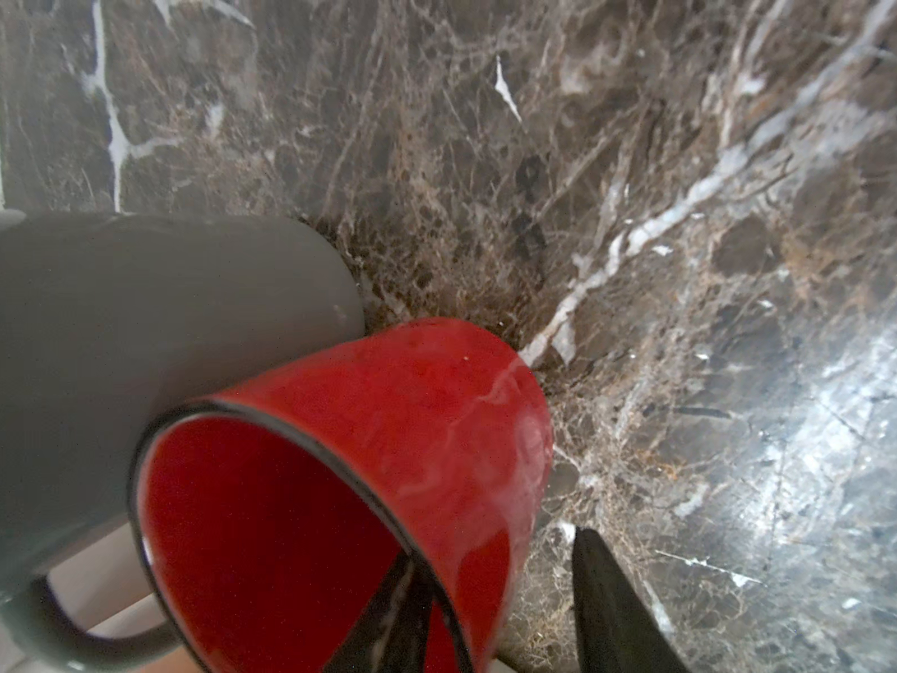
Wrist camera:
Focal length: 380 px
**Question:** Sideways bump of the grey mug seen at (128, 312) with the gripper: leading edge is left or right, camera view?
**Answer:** Left.

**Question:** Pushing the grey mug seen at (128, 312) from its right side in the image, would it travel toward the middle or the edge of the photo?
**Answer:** The edge.

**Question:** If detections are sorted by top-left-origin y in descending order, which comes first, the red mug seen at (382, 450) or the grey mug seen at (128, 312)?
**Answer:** The red mug.

